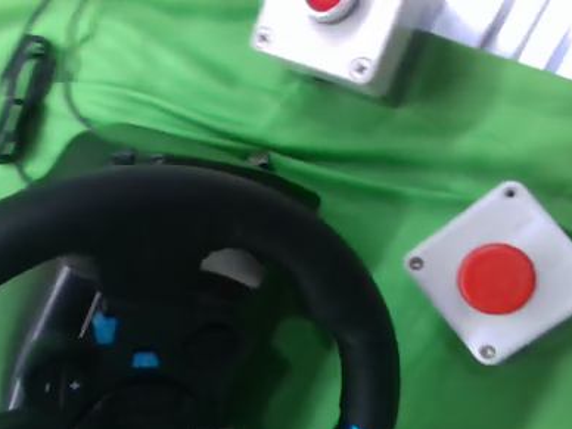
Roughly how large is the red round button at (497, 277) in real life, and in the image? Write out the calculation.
True size ~ 3.3 cm
Edge pixels: (497, 243), (497, 314)
Size in the image = 314 - 243 = 71 px
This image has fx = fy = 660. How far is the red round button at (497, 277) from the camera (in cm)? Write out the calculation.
Depth = focal length * true size / size in the image = 660 * 3.3 / 71 = 30.7 cm
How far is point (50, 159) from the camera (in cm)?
52.6
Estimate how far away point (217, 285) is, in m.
0.362
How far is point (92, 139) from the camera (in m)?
0.421
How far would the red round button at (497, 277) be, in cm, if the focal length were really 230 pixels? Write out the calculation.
Depth = focal length * true size / size in the image = 230 * 3.3 / 71 = 10.7 cm
